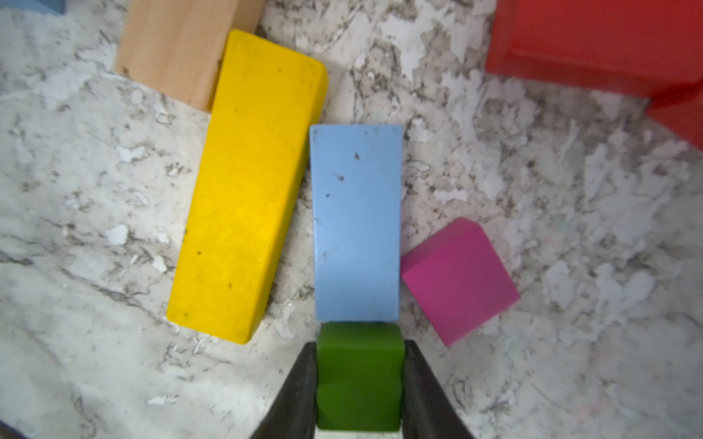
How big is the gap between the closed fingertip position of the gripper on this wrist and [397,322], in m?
0.02

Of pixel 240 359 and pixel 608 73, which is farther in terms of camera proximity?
pixel 240 359

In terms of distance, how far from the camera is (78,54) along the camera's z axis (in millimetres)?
87

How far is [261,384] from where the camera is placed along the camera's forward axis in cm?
10.4

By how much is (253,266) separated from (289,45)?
7.2cm

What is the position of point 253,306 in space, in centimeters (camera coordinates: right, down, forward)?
(-3.4, 2.8, 8.4)

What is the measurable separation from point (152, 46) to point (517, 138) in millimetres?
123

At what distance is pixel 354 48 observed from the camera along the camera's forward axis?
87 mm

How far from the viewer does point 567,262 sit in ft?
0.32

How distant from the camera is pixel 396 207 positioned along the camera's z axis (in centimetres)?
7.9

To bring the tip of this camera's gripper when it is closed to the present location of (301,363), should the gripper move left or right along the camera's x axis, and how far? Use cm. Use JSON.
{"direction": "left", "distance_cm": 1.8}

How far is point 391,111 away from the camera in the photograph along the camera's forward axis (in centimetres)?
8.9

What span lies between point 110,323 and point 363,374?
0.10m

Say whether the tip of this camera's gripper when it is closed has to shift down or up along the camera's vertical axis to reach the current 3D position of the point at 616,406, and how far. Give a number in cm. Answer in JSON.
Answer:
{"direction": "down", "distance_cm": 2.4}

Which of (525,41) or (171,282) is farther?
(171,282)

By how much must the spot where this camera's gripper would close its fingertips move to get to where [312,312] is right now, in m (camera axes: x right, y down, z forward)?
(-0.017, -0.015, 0.004)

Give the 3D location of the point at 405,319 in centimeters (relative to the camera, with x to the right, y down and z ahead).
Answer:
(2.1, 3.8, 10.0)

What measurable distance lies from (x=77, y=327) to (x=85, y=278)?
0.02 m

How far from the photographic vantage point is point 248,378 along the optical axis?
0.339 feet

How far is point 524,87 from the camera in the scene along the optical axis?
8.8 centimetres

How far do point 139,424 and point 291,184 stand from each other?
0.397ft

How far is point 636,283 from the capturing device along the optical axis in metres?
0.10

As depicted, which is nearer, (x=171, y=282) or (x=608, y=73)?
(x=608, y=73)

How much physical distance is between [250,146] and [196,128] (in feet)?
0.10

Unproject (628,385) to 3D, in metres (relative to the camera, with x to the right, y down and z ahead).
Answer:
(0.116, 0.066, 0.103)
